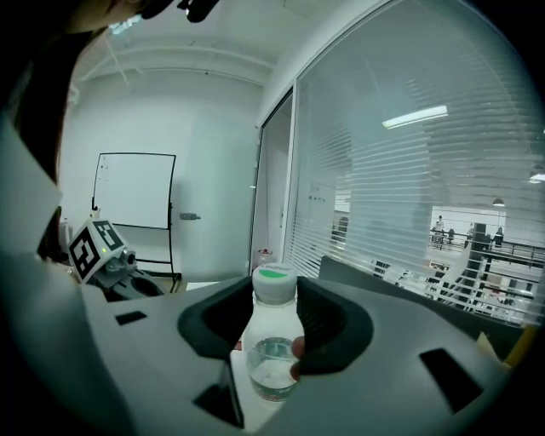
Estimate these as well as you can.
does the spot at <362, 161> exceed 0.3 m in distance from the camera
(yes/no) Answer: Yes.
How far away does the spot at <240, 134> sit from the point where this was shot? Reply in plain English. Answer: Around 1.588 m.
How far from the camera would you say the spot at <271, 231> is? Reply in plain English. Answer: Maybe 2.116 m.
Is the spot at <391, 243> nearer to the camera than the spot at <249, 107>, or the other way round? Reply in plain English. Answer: Closer: the spot at <391, 243>
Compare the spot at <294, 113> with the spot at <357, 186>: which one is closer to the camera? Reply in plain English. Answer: I'd say the spot at <357, 186>.
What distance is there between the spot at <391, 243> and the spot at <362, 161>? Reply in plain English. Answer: Around 0.334 m.
